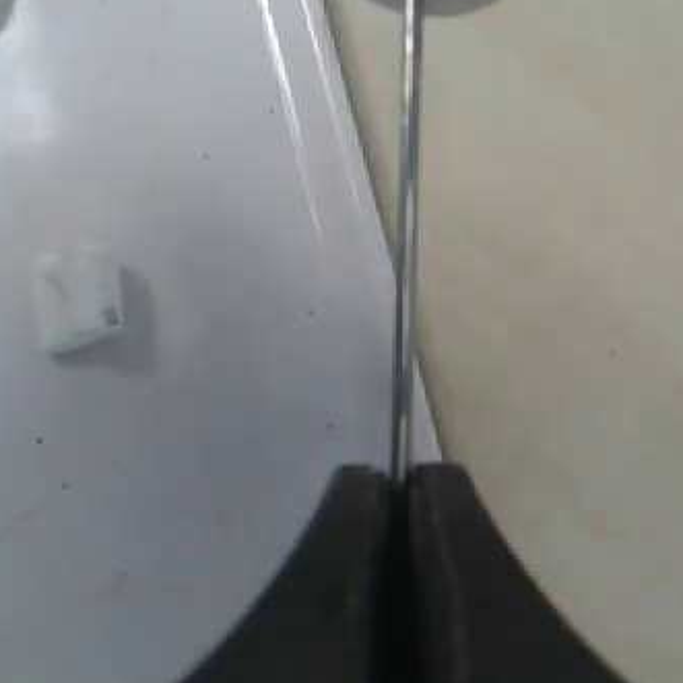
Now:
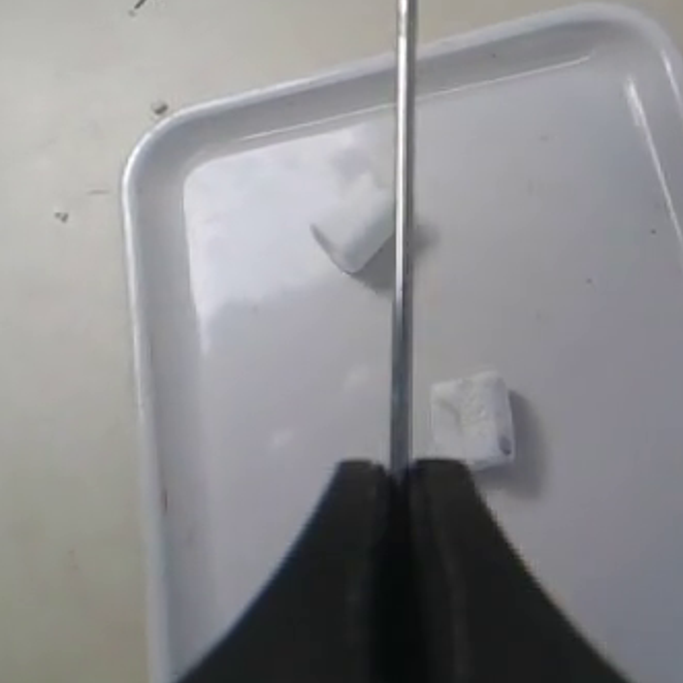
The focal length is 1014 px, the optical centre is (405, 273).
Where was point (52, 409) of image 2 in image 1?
out of view
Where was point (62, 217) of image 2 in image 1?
out of view
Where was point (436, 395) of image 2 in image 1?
[39, 268]
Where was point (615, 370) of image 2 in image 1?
[228, 244]
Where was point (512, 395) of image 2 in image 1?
[122, 269]
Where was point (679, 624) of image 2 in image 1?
[278, 482]
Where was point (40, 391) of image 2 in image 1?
out of view
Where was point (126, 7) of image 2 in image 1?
out of view
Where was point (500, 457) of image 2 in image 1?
[106, 327]
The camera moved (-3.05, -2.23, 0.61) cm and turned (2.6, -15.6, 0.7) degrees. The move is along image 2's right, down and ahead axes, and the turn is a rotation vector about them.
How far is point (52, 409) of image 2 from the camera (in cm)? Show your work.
In image 1: out of view, so can't triangulate
Depth: about 31.7 cm
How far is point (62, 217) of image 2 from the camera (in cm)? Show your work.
In image 1: out of view, so can't triangulate
Depth: about 33.8 cm
